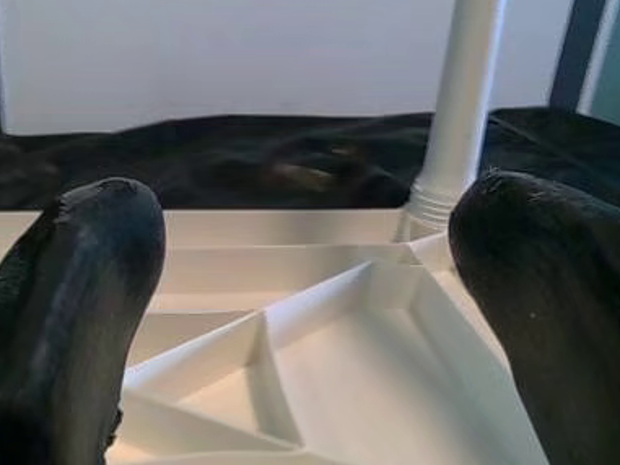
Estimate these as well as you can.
Q1. what's the real distance the spot at pixel (607,51) to the spot at pixel (576,353)
Answer in centimetres. No need to be exact.
A1. Roughly 112 centimeters in a straight line.

Q2. Now find how far the spot at pixel (459,72) is from the spot at pixel (349,286). Answer in centimetres. No need to be exact.
A2. Around 17 centimeters.

Q3. Depth reading at the spot at pixel (567,96) (centimetres)? No need to be exact.
A3. I'd estimate 104 centimeters.

